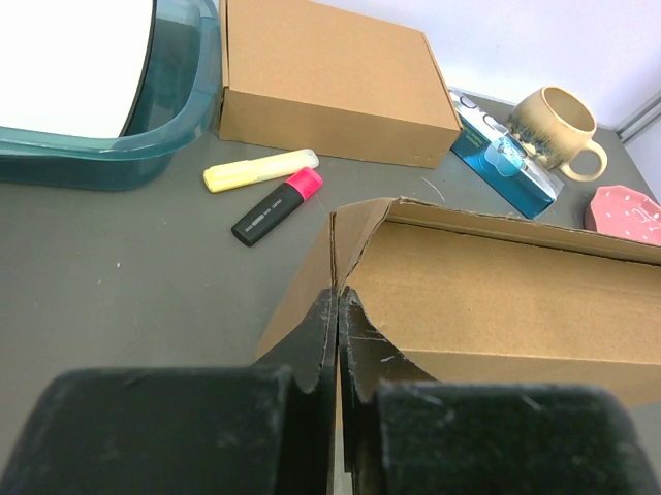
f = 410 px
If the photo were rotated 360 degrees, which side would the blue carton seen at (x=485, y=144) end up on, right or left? right
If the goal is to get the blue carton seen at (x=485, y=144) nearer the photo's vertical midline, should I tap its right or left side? right
